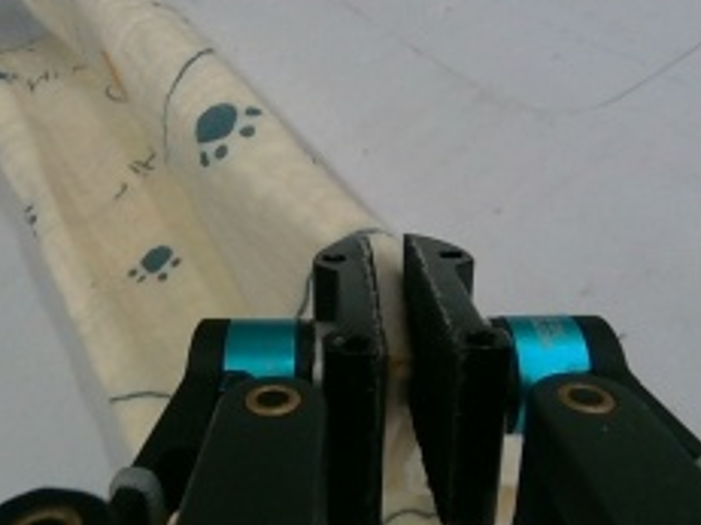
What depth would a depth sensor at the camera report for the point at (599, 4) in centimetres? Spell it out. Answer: Twenty-three centimetres.
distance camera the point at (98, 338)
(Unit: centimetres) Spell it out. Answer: Eighteen centimetres.
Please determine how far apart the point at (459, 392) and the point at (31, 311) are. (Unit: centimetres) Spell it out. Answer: Seventeen centimetres.
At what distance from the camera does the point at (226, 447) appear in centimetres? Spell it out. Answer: Six centimetres.
